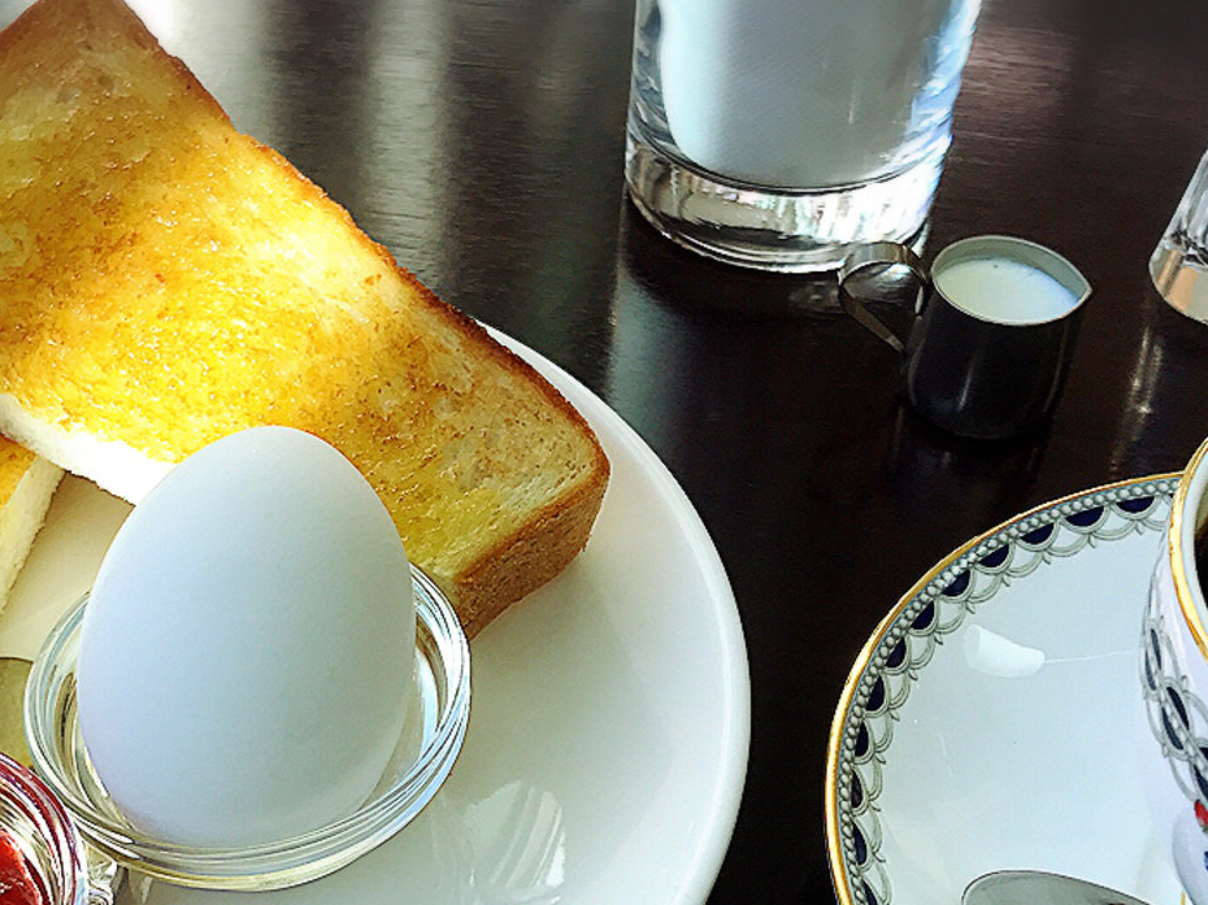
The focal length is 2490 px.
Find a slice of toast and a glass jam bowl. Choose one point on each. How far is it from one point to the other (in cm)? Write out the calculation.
Slice of toast: at (169, 300), depth ≈ 39.3 cm
Glass jam bowl: at (287, 855), depth ≈ 32.2 cm
Offset across the image ≈ 8.4 cm
Depth offset = 39.3 - 32.2 = 7.1 cm
Distance = sqrt(offset across the image^2 + depth offset^2) = sqrt(8.4^2 + 7.1^2) = 11.0 cm
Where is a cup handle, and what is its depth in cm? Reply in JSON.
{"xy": [878, 260], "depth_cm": 42.2}
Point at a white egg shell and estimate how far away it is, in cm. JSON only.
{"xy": [248, 644], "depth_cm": 31.8}
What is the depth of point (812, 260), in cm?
44.3
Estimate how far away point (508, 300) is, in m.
0.44
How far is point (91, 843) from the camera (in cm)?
32.6
